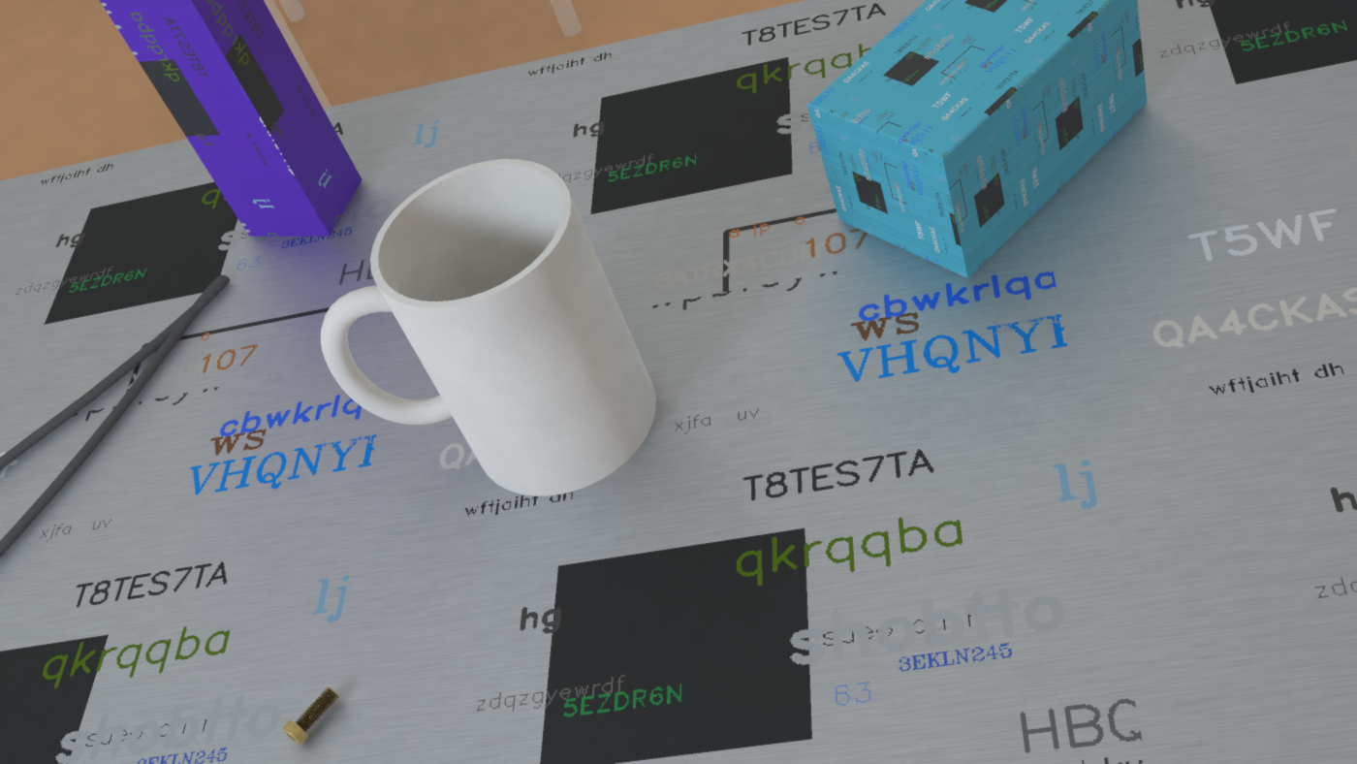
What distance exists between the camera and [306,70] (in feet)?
7.588

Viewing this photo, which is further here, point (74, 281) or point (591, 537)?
point (74, 281)

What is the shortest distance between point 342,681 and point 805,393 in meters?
0.205

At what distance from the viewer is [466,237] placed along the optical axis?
2.072 feet

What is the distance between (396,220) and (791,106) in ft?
0.749

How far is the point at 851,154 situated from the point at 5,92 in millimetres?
2485

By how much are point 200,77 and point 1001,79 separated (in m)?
0.351

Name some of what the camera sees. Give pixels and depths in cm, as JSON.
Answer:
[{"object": "mug", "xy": [512, 343], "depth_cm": 57.7}]

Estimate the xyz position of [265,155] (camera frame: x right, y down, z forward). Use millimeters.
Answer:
(-191, -104, 757)

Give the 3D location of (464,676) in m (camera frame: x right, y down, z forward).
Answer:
(-0.077, 0.106, 0.589)

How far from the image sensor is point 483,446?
0.626m

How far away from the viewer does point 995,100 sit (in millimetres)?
620

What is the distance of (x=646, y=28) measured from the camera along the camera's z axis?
2.373m

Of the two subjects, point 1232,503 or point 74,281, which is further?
point 74,281

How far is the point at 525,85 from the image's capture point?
0.829m

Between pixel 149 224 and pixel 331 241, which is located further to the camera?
pixel 149 224

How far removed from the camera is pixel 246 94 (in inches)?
28.66

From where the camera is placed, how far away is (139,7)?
70.4 centimetres
